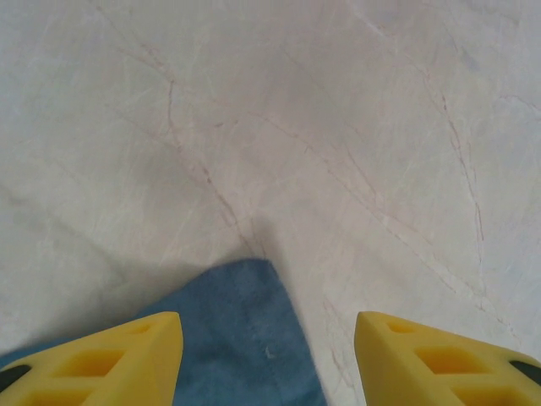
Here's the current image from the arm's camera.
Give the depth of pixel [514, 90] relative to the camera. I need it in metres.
0.165 m
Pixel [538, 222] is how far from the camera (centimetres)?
17.7 cm
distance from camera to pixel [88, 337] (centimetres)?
7.3 cm
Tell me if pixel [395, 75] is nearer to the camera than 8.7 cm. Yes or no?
No
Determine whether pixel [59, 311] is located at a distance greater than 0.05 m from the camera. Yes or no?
Yes
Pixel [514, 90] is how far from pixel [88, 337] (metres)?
0.208 m
